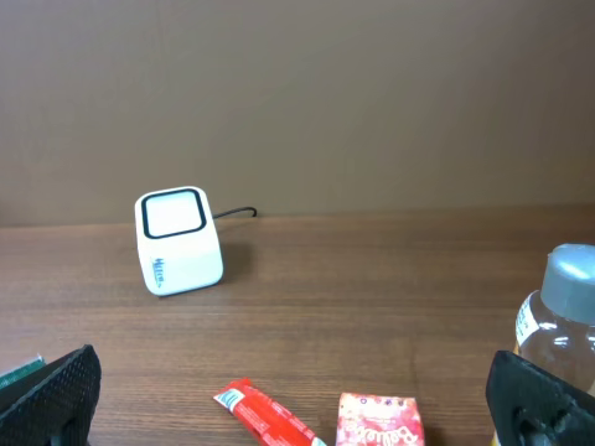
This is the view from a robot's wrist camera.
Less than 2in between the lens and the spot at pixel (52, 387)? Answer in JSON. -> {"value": false}
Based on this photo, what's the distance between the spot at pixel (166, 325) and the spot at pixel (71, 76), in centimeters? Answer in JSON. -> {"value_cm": 40.2}
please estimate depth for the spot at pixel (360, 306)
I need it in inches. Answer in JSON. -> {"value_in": 16.5}
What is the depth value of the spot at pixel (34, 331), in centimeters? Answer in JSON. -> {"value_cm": 41.7}
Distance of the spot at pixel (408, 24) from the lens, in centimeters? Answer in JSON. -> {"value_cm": 51.8}
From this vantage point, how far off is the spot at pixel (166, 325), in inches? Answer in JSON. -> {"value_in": 16.2}
